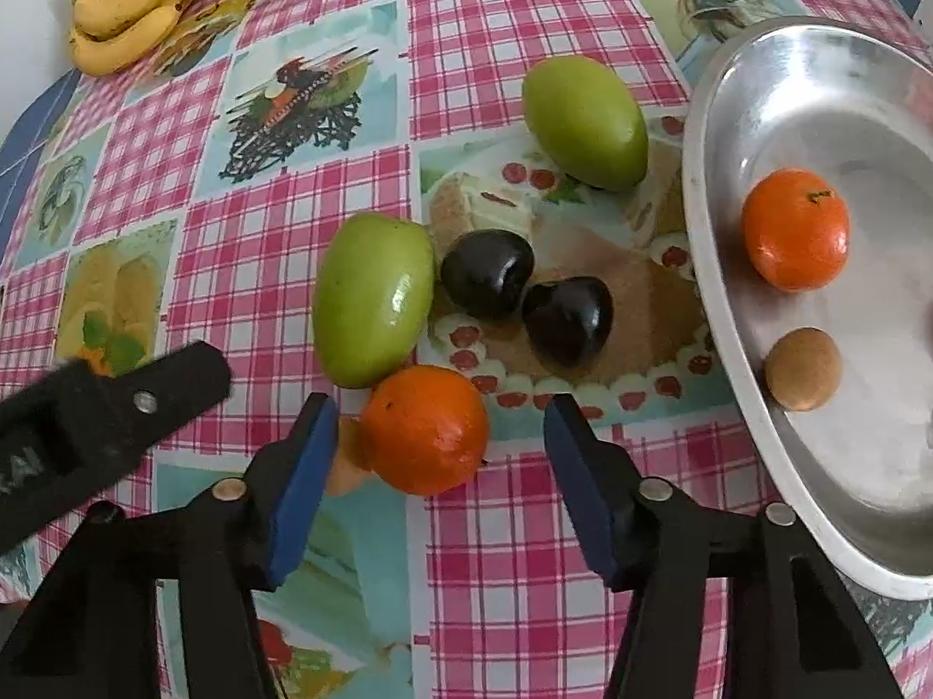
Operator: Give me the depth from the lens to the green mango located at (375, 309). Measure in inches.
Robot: 5.0 inches.
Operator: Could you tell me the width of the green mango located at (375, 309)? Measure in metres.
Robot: 0.036 metres.
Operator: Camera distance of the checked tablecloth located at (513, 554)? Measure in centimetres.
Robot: 11.7 centimetres.
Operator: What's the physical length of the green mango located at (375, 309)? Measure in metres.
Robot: 0.053 metres.
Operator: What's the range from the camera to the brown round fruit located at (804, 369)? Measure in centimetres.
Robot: 9.7 centimetres.
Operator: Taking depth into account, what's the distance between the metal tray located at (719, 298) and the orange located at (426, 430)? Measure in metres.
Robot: 0.083 metres.
